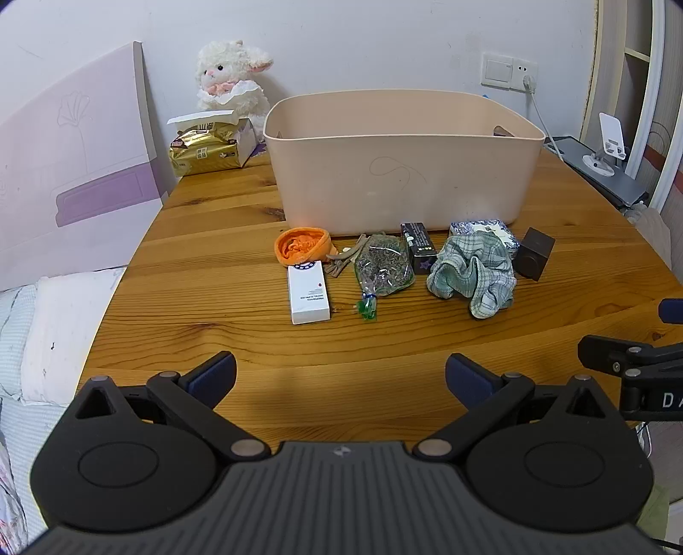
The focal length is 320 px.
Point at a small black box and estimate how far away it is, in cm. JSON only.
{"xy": [532, 257], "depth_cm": 26.4}
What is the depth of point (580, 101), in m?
0.63
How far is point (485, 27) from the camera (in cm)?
51.4
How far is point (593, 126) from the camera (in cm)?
65.9
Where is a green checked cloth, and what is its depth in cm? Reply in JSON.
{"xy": [473, 264], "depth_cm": 23.5}
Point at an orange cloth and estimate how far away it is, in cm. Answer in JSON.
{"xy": [297, 245], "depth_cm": 30.4}
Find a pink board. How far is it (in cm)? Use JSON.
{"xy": [79, 191], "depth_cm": 57.1}
